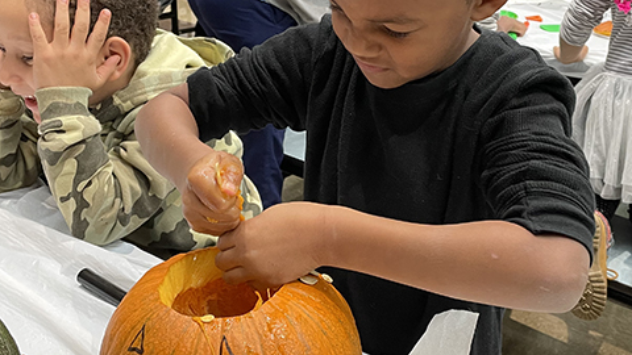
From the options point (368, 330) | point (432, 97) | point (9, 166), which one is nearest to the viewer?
point (432, 97)

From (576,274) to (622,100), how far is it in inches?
51.6

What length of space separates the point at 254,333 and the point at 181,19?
15.5 feet

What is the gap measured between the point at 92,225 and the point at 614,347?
5.65 ft

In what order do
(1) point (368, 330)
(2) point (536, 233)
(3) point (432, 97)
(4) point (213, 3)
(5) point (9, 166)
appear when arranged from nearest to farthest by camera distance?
(2) point (536, 233), (3) point (432, 97), (1) point (368, 330), (5) point (9, 166), (4) point (213, 3)

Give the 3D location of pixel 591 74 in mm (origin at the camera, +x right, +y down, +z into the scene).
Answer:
(766, -288, 1977)

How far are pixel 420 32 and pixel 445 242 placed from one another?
23 cm

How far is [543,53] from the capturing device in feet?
7.26

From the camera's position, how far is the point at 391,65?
0.82 meters

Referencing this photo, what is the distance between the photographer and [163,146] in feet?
3.18

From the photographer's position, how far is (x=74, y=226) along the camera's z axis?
118 cm

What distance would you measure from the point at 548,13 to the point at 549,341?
1153 millimetres

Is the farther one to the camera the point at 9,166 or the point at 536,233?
the point at 9,166

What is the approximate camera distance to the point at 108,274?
112cm

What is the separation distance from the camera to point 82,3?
45.9 inches

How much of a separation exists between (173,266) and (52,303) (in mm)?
335

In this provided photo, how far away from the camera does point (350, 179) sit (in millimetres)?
1018

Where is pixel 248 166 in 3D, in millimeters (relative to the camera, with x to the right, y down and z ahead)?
(-171, -29, 1901)

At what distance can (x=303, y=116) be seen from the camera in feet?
3.59

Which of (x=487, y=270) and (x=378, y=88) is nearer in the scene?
(x=487, y=270)

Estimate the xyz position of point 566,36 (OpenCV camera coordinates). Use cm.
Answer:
(70, -39, 198)

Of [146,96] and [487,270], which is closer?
[487,270]

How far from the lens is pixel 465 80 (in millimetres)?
888
